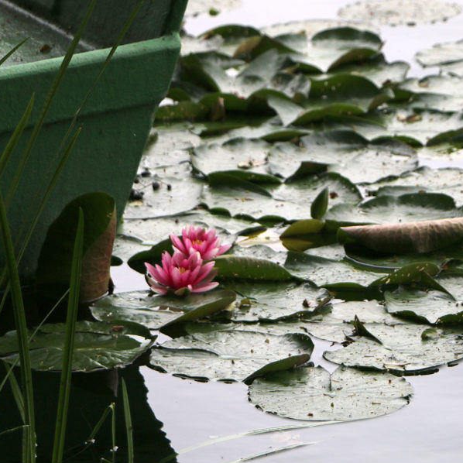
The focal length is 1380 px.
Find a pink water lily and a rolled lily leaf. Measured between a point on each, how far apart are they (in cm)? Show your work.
Pink water lily: pixel (180, 274), depth ≈ 198.5 cm
Rolled lily leaf: pixel (413, 234), depth ≈ 212.0 cm
Gap in the image plane ≈ 35.0 cm
Depth gap = 212.0 − 198.5 = 13.5 cm
Straight-line distance = √(gap in the image plane² + depth gap²) = √(35.0² + 13.5²) = 37.5 cm
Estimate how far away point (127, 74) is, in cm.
201.7
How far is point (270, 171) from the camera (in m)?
2.413
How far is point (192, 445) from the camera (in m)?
1.673
